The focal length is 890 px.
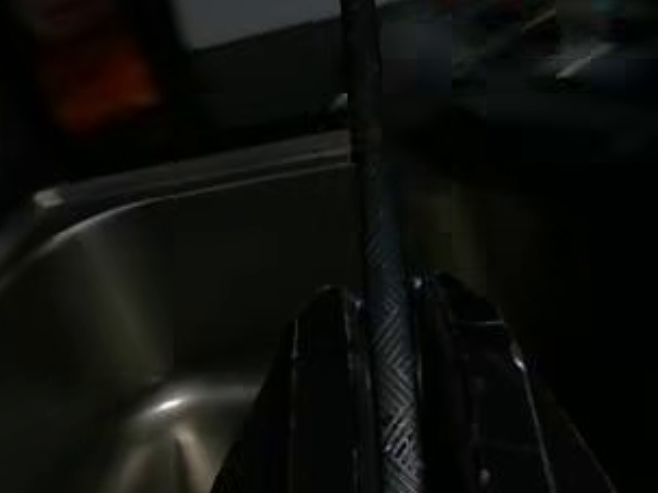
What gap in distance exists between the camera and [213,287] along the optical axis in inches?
25.06

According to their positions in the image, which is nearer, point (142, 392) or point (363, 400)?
point (363, 400)

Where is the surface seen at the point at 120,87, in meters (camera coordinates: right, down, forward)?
(-0.169, -0.129, 0.710)

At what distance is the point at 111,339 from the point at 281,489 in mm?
600

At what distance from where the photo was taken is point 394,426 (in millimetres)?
85

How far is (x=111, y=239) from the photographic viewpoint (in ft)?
2.04

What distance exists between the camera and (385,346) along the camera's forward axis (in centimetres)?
9.1

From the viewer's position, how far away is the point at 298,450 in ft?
0.25

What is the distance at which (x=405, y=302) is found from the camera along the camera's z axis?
0.314 feet

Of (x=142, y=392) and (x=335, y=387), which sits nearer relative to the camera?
(x=335, y=387)

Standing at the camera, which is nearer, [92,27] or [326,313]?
[326,313]

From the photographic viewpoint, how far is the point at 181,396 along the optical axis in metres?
0.69

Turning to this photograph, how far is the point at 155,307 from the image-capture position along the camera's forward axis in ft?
2.16

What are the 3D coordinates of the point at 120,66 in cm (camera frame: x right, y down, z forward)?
(-16.8, -14.6, 70.6)

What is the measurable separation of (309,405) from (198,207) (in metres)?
0.53

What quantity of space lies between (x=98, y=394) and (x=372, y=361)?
592 millimetres

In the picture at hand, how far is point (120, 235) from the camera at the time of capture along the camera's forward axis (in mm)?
624

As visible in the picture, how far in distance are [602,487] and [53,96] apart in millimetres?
686

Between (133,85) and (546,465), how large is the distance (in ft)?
2.23

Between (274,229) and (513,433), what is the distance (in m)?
0.52

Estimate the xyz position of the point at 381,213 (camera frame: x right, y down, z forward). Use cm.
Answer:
(0.6, -0.4, 10.8)
